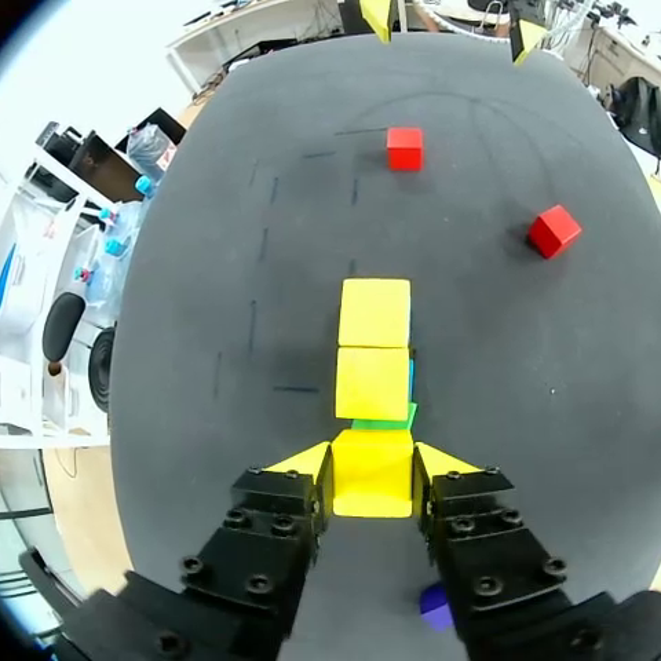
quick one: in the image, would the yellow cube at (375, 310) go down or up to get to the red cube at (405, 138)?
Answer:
up
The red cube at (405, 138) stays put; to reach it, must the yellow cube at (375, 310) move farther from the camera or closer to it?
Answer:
farther
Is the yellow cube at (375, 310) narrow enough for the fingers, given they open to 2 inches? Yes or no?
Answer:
Yes
